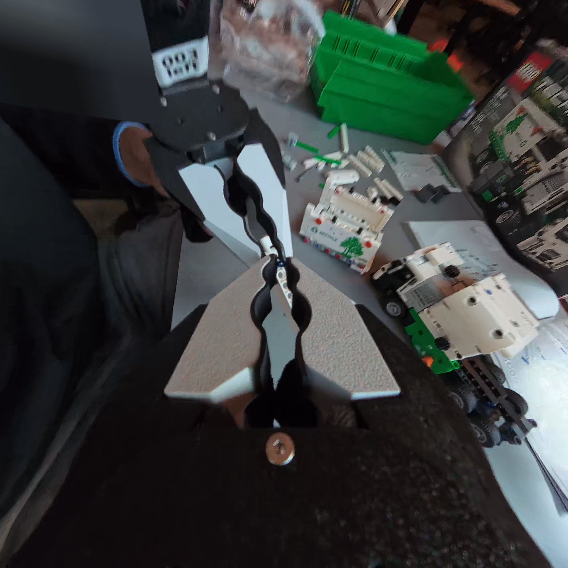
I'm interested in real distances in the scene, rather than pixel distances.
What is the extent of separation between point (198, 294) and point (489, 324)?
274 millimetres

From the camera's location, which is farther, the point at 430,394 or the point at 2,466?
the point at 2,466

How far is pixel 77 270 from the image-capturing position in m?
0.274

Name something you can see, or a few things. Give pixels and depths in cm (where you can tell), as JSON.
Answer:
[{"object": "tree sticker", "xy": [352, 246], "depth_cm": 29.3}, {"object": "blue pin", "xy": [281, 263]}, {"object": "green bin", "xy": [384, 92], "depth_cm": 43.8}]

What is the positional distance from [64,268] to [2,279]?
0.058m

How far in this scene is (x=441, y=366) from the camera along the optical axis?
0.249 metres

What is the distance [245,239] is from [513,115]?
533 millimetres

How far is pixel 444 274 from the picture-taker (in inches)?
9.85

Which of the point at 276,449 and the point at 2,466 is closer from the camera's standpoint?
the point at 276,449

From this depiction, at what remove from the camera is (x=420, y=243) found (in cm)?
36.4

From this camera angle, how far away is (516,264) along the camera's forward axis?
0.391m

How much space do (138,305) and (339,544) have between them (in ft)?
1.330

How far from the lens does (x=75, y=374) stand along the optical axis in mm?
258

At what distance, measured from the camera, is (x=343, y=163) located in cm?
41.9

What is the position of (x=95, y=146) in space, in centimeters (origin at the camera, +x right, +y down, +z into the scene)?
(-22.8, -16.7, 28.9)

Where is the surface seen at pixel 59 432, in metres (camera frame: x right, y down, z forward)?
(-0.234, 0.154, 0.248)

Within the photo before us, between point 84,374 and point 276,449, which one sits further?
point 84,374

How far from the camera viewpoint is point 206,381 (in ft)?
0.219
